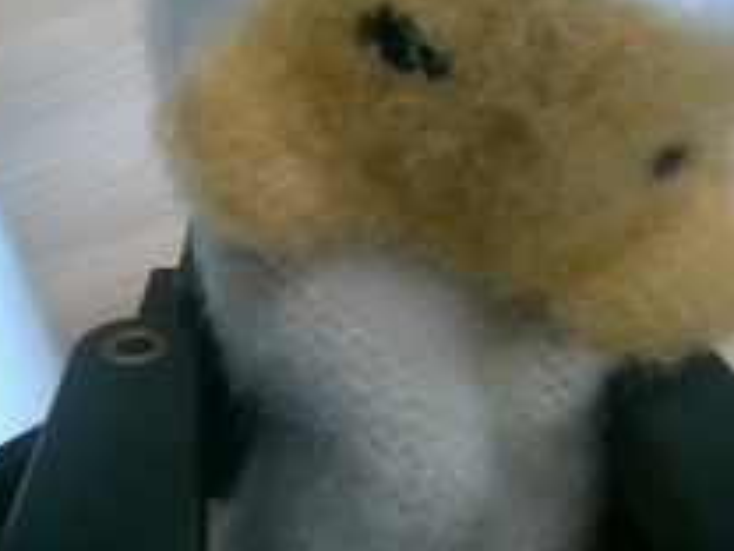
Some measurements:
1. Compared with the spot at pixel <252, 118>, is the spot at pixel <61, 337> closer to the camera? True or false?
False
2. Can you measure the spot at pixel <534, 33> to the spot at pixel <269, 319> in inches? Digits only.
1.3
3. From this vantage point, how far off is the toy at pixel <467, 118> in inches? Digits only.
2.4
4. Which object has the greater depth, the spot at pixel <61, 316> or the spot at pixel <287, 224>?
spot at pixel <61, 316>
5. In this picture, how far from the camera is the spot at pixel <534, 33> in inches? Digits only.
2.2
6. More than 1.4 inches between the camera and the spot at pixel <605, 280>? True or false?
True
